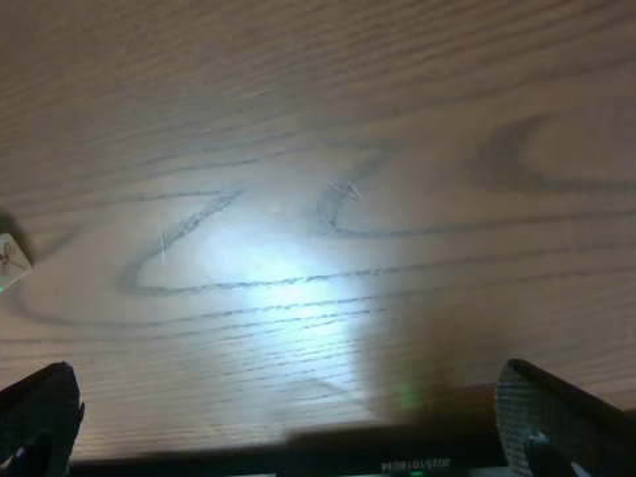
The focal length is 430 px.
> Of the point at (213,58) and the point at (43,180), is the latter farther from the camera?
Yes
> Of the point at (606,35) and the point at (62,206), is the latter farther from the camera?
Yes
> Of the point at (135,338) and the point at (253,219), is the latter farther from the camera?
No
